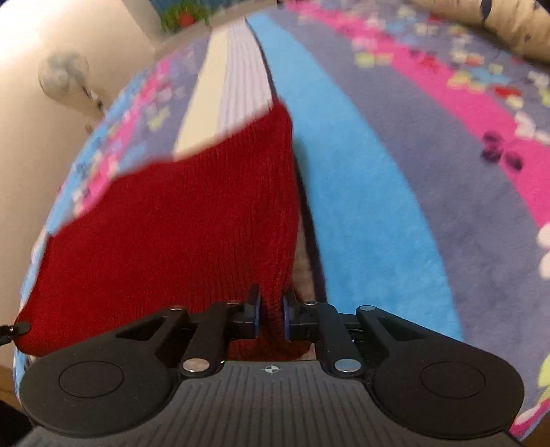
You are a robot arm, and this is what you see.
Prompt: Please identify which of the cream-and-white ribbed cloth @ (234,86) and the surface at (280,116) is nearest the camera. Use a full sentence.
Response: In the depth comparison of the cream-and-white ribbed cloth @ (234,86) and the surface at (280,116), the closer one is the surface at (280,116).

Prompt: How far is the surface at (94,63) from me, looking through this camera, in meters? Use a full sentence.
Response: The distance from the camera to the surface at (94,63) is 1.388 m.

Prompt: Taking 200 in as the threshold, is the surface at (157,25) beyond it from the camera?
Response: nope

